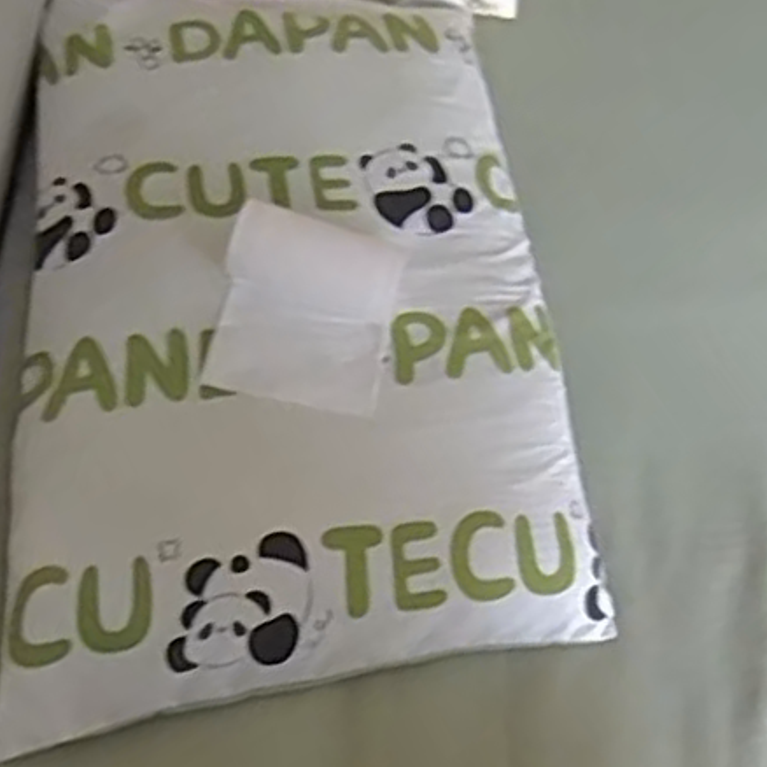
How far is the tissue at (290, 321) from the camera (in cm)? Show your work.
Endpoints: (324, 220), (285, 403)
Actual size ≈ 14.3 cm
Apparent size = √((324 - 285)² + (403 - 220)²) = 187 px
Focal length ≈ 1060 px
Depth = focal length × actual size / apparent size = 1060 × 14.3 / 187 = 81.1 cm
